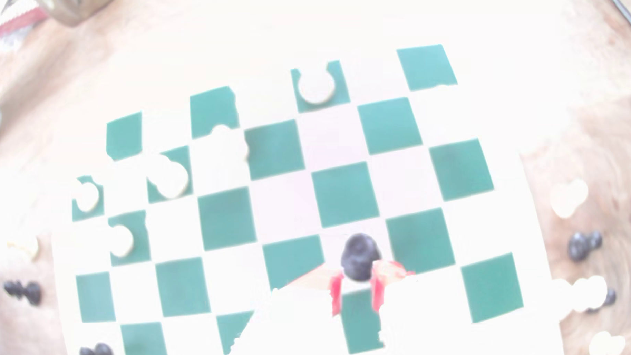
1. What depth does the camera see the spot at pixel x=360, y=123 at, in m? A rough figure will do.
About 0.27 metres
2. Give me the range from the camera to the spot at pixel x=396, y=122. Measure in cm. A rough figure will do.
About 27 centimetres
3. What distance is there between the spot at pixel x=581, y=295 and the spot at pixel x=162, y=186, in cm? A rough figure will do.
About 26 centimetres
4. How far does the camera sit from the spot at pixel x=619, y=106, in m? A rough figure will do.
About 0.26 metres
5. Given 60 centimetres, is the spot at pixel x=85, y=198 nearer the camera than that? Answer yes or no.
Yes
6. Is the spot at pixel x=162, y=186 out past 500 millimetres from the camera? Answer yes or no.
No
